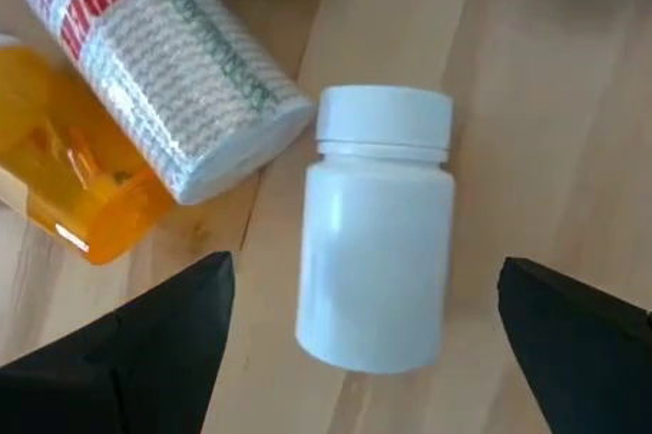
Operator: From the wrist camera, does the orange bottle at [6, 115] show up left or right of the gripper?
Robot: Left.
Operator: does the small white pill bottle at [379, 201] fall within 0.7 cm of gripper tips
Robot: No.
Operator: camera view, up or down, to get the fingers pointed at the orange bottle at [6, 115]
Robot: Up.
Operator: How much more forward travel do the fingers need to be level with the orange bottle at [6, 115]?
Robot: 3.6 cm.
